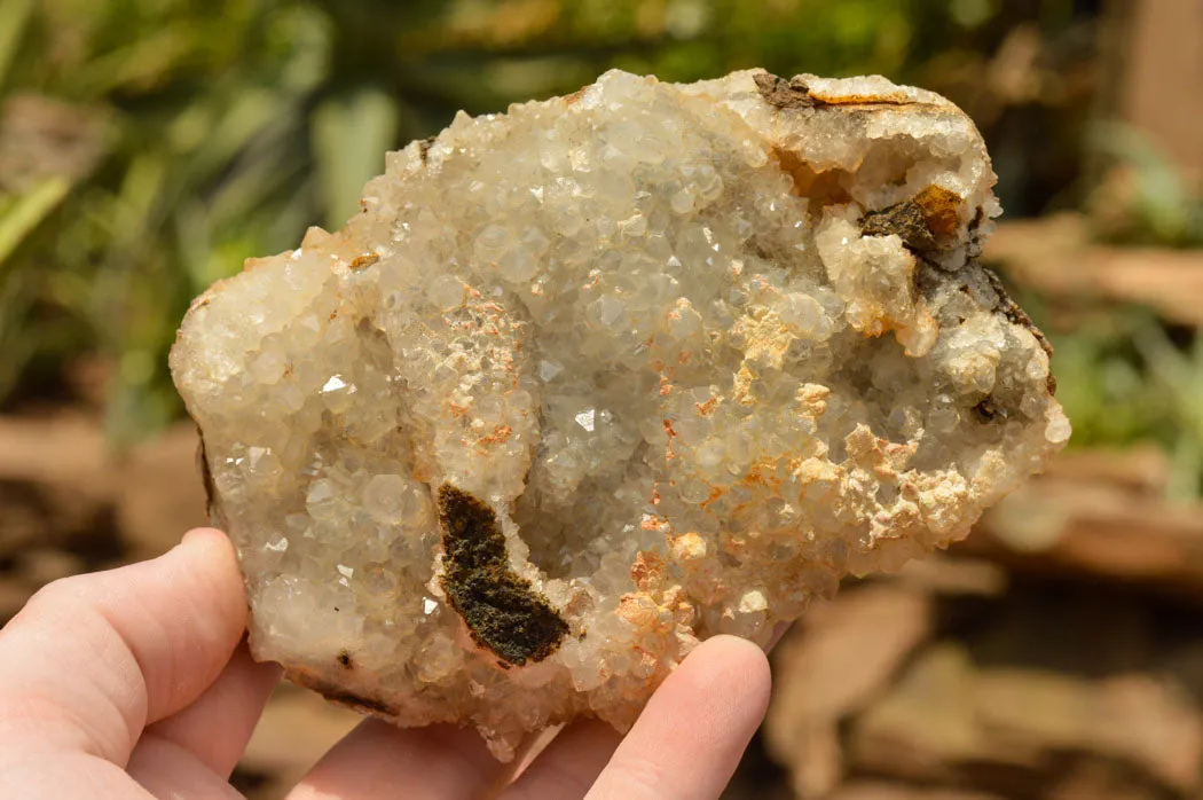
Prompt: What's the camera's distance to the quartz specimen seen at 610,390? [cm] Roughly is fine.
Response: Approximately 28 cm.

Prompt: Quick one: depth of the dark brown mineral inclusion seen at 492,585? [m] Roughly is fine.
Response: The camera is 0.27 m from the dark brown mineral inclusion seen at 492,585.

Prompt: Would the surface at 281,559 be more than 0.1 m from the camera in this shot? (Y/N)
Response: Y

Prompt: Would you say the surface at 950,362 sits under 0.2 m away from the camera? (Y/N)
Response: N

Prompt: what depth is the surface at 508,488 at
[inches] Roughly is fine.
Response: Close to 11 in.

